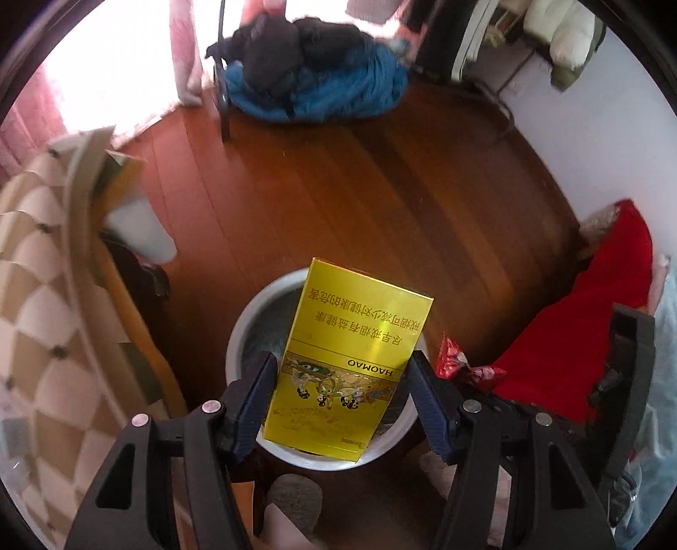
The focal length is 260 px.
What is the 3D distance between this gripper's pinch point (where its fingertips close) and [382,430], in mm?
226

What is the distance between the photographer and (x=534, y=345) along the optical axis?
47.6 centimetres

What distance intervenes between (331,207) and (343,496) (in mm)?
720

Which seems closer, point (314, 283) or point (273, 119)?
point (314, 283)

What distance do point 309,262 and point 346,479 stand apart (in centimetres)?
52.2

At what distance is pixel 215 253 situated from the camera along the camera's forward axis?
1.780 feet

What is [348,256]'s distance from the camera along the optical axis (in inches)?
24.43

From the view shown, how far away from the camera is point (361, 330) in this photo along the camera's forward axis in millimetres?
110

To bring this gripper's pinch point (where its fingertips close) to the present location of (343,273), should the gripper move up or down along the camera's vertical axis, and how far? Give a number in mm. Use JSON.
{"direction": "up", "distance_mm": 41}

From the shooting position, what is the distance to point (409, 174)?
74.3cm

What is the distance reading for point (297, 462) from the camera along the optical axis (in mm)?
242

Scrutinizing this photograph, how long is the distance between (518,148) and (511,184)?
1.423 feet

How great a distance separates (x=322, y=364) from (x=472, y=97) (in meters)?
1.634

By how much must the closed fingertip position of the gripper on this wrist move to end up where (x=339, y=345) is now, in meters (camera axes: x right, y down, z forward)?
(0.000, -0.010, -0.020)

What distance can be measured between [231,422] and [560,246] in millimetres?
1430

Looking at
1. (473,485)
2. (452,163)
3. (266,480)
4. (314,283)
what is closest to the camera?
(473,485)

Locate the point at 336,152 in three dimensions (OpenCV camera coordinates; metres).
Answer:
(-0.010, -0.399, 0.696)

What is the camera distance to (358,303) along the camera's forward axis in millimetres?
110

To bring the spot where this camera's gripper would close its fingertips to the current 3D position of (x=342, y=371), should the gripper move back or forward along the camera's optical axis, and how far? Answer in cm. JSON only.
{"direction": "back", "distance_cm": 2.0}

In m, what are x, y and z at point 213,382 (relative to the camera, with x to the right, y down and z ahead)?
(-0.267, 0.199, 0.474)

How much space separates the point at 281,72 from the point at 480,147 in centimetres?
90.1

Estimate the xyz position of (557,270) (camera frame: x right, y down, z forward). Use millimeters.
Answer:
(979, -78, 867)

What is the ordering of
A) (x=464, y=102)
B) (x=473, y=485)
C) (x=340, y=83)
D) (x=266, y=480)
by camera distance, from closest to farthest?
(x=473, y=485) → (x=266, y=480) → (x=340, y=83) → (x=464, y=102)

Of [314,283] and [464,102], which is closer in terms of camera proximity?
[314,283]

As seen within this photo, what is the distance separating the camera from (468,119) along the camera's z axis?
97.0 centimetres

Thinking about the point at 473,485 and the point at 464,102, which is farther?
the point at 464,102

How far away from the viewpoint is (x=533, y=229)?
2.862 ft
